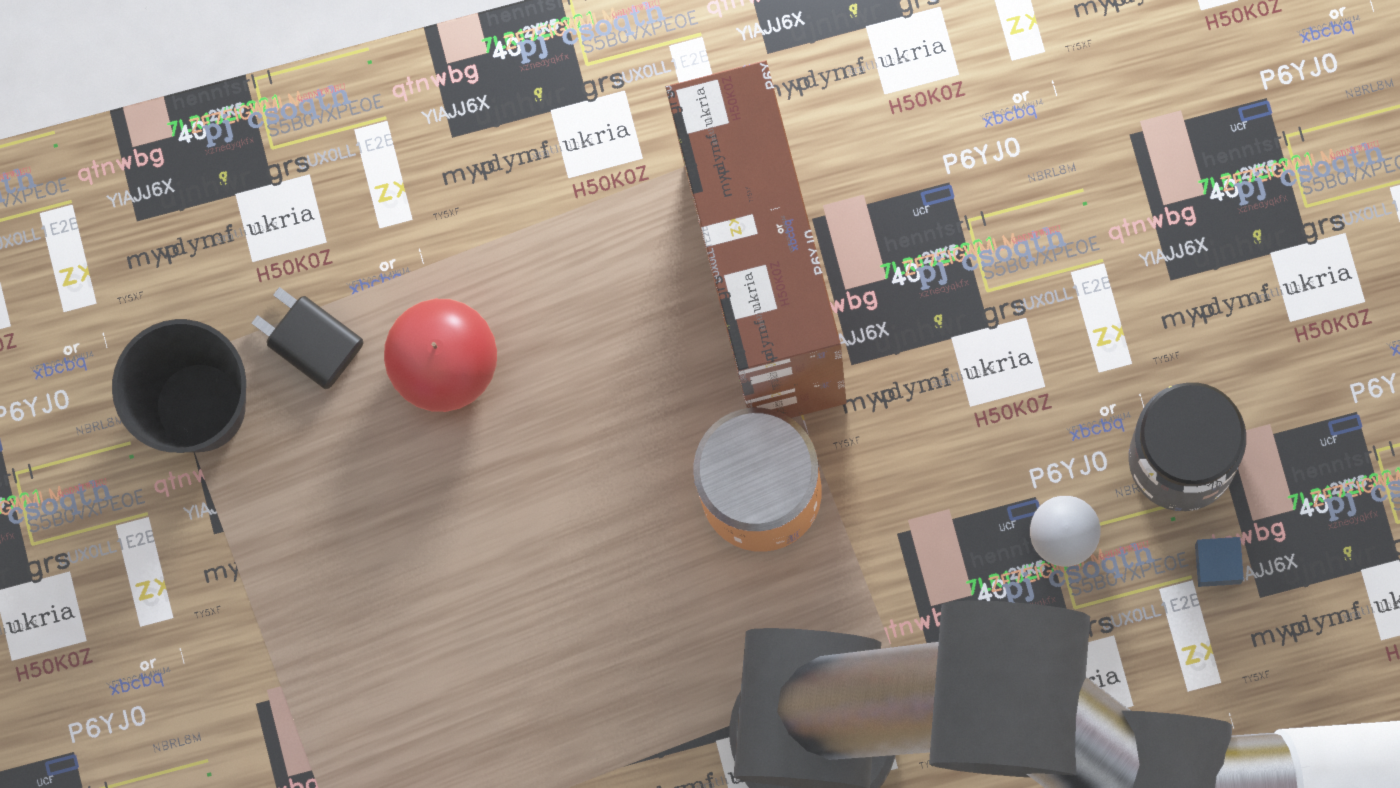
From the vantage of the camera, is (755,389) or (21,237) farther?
(21,237)

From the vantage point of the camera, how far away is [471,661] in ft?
9.520

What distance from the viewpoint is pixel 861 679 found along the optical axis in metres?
2.569

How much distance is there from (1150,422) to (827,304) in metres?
0.226

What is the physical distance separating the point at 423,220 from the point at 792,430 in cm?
29.7

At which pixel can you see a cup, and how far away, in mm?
(180,387), 2931 mm

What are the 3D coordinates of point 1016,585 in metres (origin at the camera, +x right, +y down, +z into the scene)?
(0.193, 0.117, 2.894)

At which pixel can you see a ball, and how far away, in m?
(1065, 531), 2.855 m

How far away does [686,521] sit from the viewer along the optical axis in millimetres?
2909

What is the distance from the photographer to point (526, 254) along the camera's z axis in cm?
293.9

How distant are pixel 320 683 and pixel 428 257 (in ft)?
0.893

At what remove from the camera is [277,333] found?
292.2 cm

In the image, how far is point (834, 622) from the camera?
289.5cm

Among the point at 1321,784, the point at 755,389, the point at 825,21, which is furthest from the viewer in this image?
the point at 825,21

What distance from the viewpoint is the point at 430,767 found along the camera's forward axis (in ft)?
9.491

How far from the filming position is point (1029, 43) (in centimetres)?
294.5

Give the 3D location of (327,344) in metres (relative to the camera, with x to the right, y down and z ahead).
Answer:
(-0.229, -0.030, 2.919)

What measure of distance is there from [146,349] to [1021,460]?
53.8 cm

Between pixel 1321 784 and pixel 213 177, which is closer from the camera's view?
pixel 1321 784
